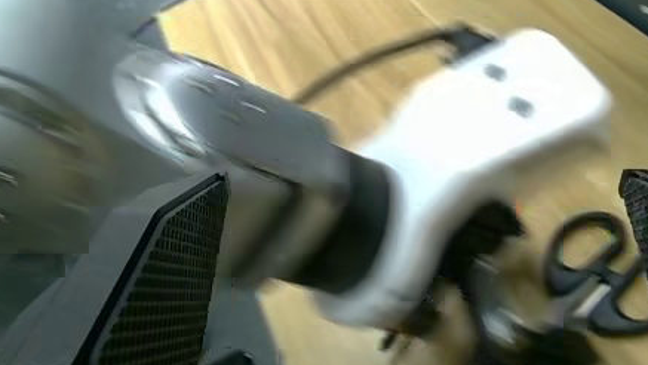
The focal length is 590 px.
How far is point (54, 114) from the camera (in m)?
0.134
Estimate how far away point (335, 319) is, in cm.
20.5
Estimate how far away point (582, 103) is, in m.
0.171
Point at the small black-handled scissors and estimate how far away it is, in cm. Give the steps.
Position in the image: (589, 291)
Opposite edges: (592, 213), (607, 335)
Apparent size = sqrt((607 - 592)^2 + (335 - 213)^2) = 123 px
Actual size ≈ 6.3 cm
Depth = focal length * actual size / apparent size = 590 * 6.3 / 123 = 30.2 cm
